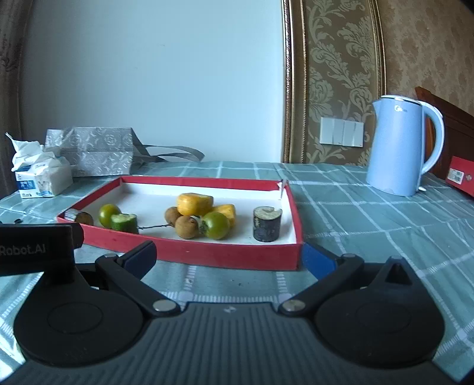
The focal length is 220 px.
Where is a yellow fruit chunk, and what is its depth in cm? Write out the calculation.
Location: (193, 205)
Endpoints: (176, 203), (212, 205)
Size in pixels = sqrt((212 - 176)^2 + (205 - 203)^2) = 36 px
Physical size ≈ 4.5 cm
Depth = focal length * physical size / size in pixels = 220 * 4.5 / 36 = 27.5 cm
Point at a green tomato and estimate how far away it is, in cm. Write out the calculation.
Location: (214, 226)
Endpoints: (201, 220), (229, 230)
Size in pixels = sqrt((229 - 201)^2 + (230 - 220)^2) = 30 px
Physical size ≈ 3.5 cm
Depth = focal length * physical size / size in pixels = 220 * 3.5 / 30 = 25.7 cm
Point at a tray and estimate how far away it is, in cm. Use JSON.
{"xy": [145, 197], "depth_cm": 38.2}
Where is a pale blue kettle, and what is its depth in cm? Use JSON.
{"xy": [397, 166], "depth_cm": 39.5}
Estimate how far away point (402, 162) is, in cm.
38.7
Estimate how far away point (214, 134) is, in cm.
76.4
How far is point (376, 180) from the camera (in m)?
0.442
